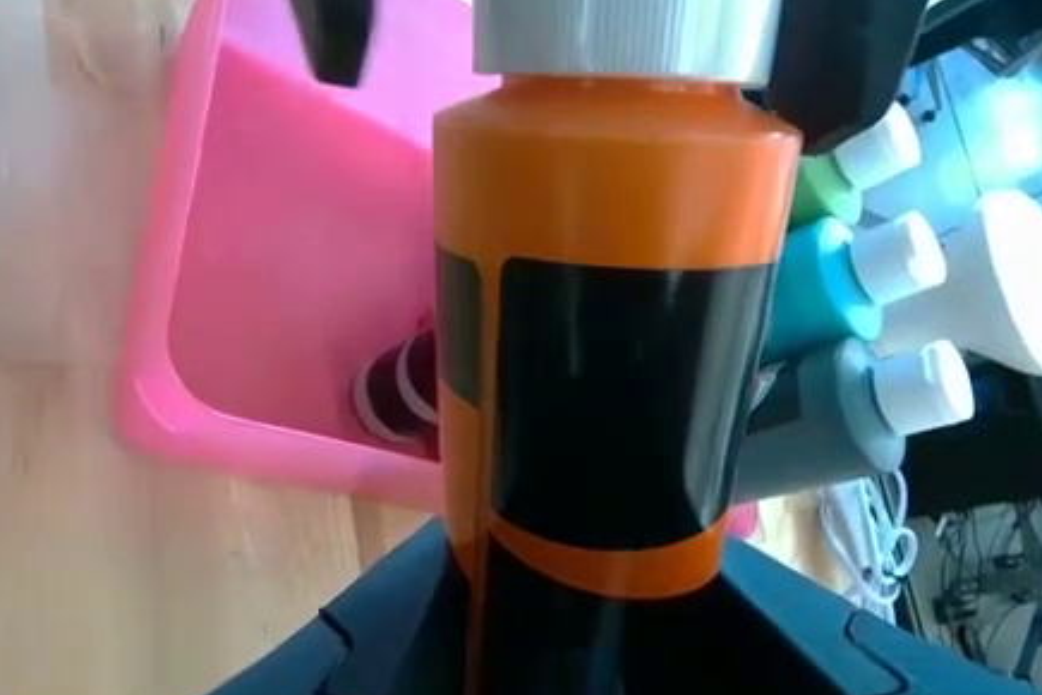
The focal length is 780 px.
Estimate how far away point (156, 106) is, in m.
0.270
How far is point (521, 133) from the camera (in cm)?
6.1
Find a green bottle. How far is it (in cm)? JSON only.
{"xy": [875, 154], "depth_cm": 28.5}
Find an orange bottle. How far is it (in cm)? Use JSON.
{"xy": [614, 171], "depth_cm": 6.0}
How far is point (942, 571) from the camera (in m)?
2.838
